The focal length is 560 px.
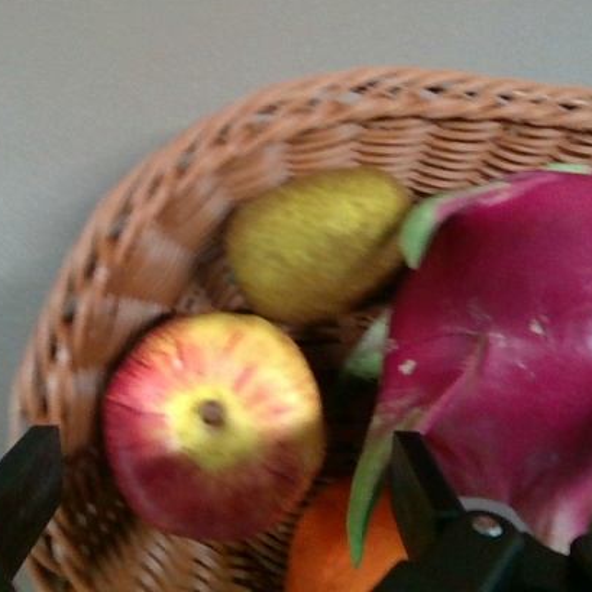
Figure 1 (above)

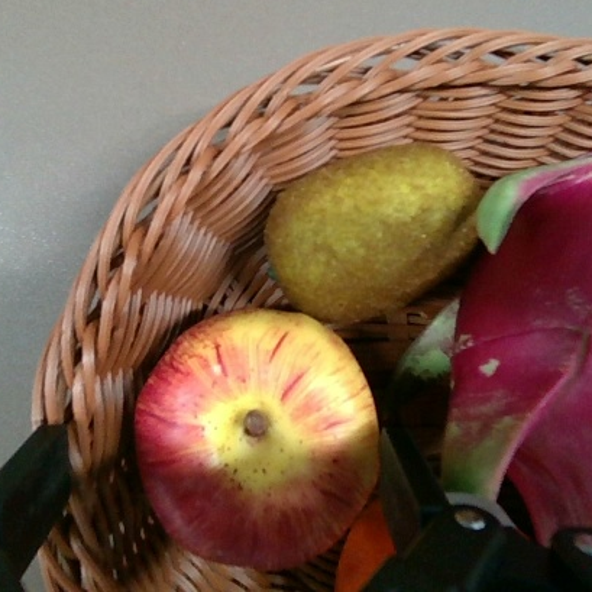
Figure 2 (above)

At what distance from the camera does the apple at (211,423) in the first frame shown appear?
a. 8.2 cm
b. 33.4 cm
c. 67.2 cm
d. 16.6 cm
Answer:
d
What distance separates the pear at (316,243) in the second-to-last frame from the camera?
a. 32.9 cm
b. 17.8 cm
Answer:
b
